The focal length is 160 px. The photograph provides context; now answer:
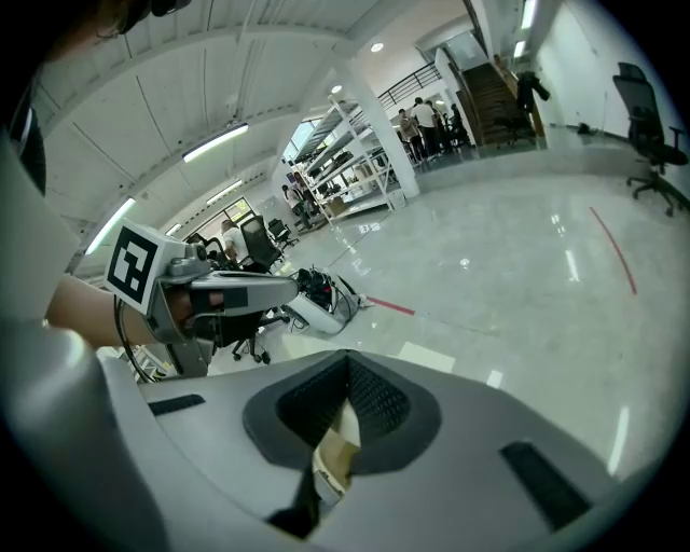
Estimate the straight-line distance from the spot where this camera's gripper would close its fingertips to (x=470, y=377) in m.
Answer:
0.64

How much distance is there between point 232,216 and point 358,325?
6269mm

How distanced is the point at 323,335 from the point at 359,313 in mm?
280

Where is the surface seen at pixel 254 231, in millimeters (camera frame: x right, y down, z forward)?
(-1091, -488, 1723)

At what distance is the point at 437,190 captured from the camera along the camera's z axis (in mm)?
2179

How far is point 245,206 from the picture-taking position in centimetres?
510.3

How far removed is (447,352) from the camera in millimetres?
562

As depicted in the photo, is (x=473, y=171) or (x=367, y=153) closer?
(x=473, y=171)

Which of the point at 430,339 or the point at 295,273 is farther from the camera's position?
the point at 295,273

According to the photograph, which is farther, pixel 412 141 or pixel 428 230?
pixel 412 141

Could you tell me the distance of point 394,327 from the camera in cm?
80.9

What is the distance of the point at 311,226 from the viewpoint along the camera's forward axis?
16.096ft

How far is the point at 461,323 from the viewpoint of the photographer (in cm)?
61.5

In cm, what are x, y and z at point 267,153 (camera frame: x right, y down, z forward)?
(-233.7, -347.4, 382.9)

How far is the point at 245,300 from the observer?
138 millimetres

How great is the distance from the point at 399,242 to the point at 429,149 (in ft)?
12.48

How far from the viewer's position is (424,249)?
1.20m

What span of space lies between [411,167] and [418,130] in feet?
7.68

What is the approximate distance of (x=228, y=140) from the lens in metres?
2.30

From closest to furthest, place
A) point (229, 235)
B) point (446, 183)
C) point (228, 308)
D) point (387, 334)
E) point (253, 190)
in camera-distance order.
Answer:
point (228, 308), point (387, 334), point (229, 235), point (446, 183), point (253, 190)

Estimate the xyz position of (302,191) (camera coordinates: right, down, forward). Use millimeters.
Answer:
(-1463, -2606, 4779)

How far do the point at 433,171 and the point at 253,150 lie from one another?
14.169 feet

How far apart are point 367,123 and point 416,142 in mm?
2379

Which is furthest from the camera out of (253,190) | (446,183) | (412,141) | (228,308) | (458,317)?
(253,190)

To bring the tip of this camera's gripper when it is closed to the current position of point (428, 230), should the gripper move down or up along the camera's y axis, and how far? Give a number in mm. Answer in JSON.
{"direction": "up", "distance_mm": 450}

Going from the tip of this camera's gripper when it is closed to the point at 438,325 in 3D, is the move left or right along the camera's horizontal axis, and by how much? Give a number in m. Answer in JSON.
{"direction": "right", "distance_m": 0.424}

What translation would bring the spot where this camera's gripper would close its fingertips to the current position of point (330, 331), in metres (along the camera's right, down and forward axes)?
(-0.100, 0.300, 0.838)
